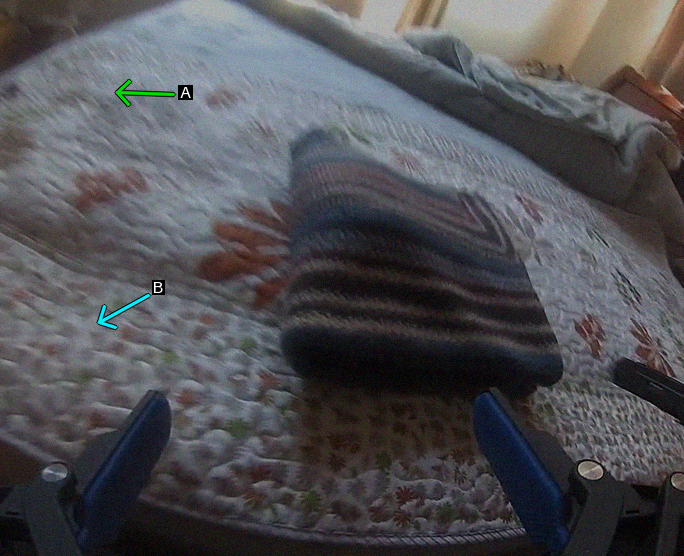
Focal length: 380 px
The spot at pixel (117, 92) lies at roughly 45.1 centimetres from the camera.
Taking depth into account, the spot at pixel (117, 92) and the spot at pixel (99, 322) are 42.9 centimetres apart.
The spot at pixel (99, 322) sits 21.9 centimetres from the camera.
